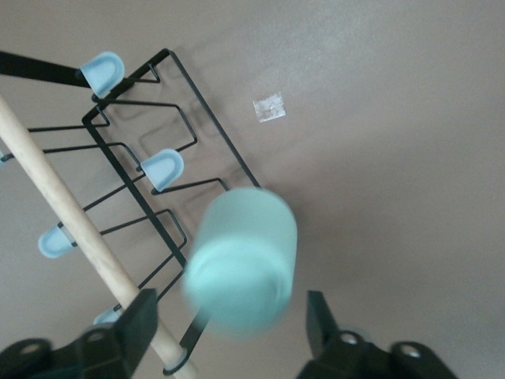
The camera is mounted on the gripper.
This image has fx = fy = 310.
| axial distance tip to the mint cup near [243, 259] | 0.030 m |
